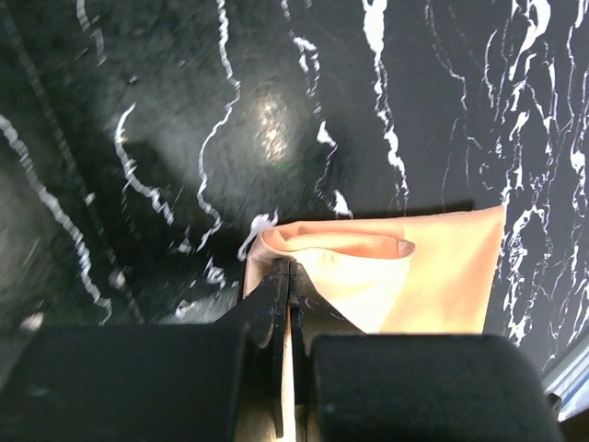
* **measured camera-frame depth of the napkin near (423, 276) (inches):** 8.5
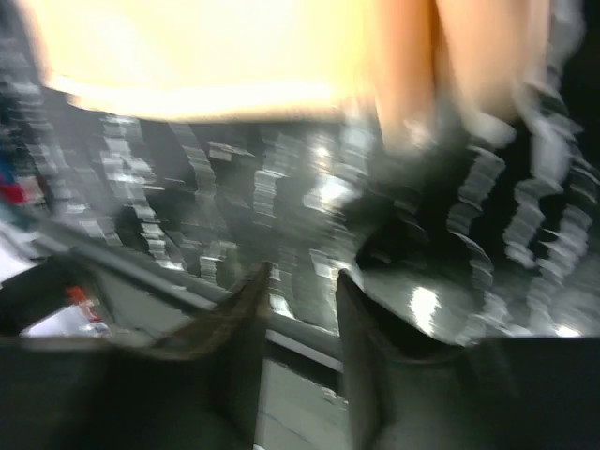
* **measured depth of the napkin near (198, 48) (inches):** 5.7
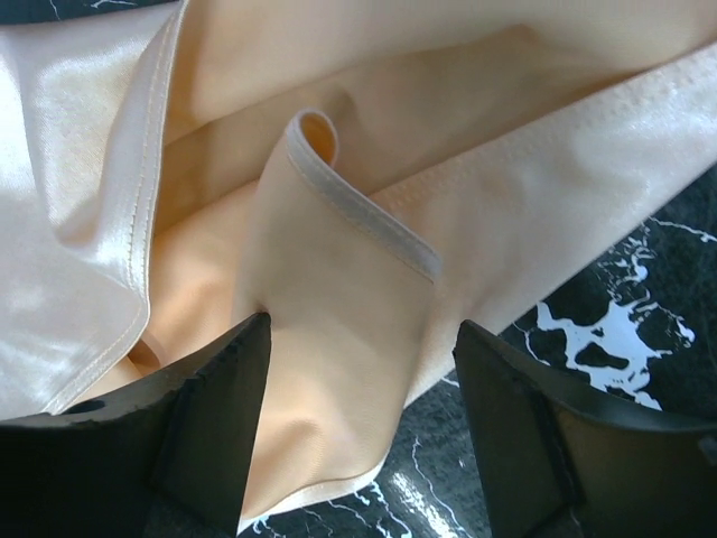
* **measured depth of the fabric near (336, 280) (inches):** 5.5
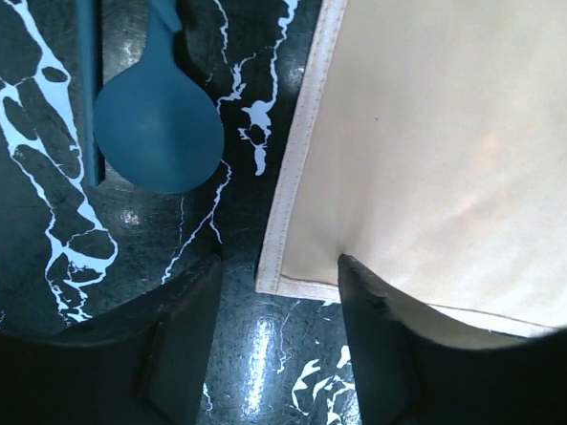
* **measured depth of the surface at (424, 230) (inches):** 6.1
